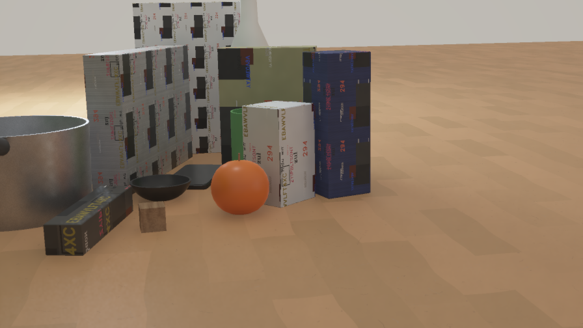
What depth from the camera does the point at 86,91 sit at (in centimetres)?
102.1

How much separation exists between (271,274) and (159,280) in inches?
4.27

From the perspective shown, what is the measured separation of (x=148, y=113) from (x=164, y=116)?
0.075 metres

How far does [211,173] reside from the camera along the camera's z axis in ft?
3.778

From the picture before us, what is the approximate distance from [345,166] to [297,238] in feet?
0.680

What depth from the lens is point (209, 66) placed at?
4.384 feet

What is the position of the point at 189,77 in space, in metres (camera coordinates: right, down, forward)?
(-0.185, -0.158, 1.334)

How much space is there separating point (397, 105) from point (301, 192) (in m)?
1.087

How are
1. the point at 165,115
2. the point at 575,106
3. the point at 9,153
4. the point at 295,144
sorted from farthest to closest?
the point at 575,106
the point at 165,115
the point at 295,144
the point at 9,153

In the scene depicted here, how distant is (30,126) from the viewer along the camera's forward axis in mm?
1053

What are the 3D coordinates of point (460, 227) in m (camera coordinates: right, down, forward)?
(0.199, 0.075, 0.866)

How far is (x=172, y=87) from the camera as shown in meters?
1.217

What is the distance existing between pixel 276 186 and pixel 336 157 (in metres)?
0.097

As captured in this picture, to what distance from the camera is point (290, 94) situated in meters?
1.199

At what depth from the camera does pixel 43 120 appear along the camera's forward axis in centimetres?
105.0

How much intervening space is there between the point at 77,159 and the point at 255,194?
23.2 centimetres

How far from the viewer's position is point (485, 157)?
1.276 m

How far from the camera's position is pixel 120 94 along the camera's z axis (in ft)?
3.324

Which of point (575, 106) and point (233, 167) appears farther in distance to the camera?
point (575, 106)

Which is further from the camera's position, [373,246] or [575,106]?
[575,106]

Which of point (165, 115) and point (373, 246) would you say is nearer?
point (373, 246)

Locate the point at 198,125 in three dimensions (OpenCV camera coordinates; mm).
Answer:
(-172, -70, 1353)

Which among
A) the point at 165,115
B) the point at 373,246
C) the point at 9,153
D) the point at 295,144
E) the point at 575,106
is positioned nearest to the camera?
the point at 373,246
